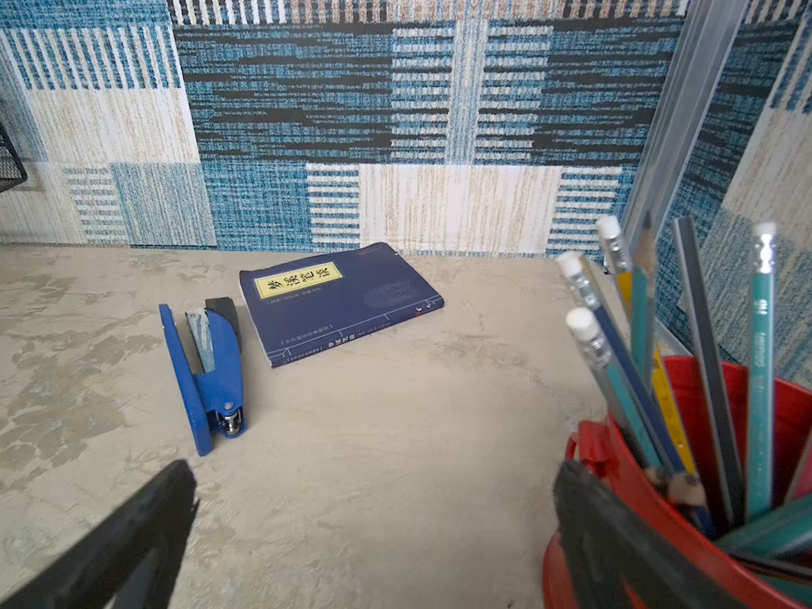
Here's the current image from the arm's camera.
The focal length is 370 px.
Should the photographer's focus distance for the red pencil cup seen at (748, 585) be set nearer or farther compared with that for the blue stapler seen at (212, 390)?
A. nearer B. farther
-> A
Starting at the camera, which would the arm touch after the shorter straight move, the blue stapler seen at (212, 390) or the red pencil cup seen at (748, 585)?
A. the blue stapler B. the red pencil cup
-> B
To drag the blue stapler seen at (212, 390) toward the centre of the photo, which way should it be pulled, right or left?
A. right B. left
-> A
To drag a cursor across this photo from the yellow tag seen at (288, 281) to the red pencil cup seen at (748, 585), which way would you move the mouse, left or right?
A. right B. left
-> A
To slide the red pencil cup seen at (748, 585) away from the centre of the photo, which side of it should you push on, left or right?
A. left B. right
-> A
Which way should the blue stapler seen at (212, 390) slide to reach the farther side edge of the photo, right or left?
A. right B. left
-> A
